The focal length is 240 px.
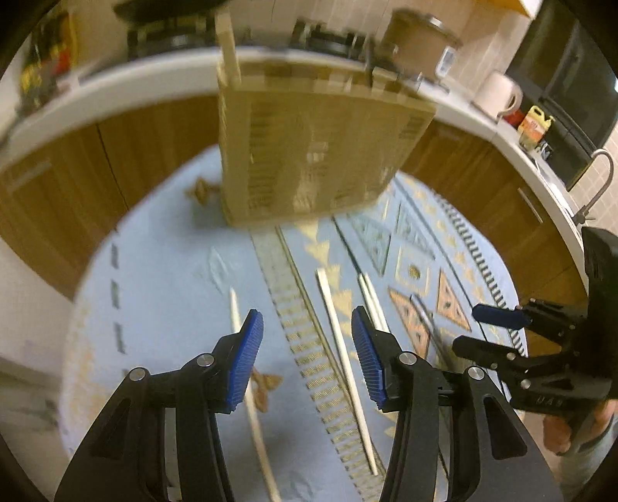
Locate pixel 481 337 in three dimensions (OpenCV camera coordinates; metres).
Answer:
(0.214, 0.100, 0.226)

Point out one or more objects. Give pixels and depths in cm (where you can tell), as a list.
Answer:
- tan slotted utensil basket [309, 155]: 16.9 cm
- rice cooker [417, 43]
- blue patterned cloth [162, 278]: 18.2 cm
- white countertop [116, 77]
- kettle [498, 93]

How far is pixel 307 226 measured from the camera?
0.243 meters

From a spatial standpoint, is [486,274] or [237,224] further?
[486,274]

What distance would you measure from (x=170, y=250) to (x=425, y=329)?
0.857ft

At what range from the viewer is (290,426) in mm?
149

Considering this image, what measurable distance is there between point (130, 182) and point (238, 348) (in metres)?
0.413

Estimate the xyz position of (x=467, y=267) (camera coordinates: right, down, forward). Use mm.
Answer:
(217, 15, 274)

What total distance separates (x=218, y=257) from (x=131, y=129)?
267 mm

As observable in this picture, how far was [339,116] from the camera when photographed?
5.56 inches

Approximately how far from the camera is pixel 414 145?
7.90 inches

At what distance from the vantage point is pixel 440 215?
0.309 meters

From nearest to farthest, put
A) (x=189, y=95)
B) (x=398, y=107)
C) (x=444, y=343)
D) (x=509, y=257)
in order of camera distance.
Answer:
1. (x=398, y=107)
2. (x=444, y=343)
3. (x=189, y=95)
4. (x=509, y=257)

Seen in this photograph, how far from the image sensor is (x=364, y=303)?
21.4 cm

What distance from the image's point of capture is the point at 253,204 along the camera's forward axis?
20.2 cm

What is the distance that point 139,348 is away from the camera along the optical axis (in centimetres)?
14.8

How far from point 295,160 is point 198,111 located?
230 millimetres
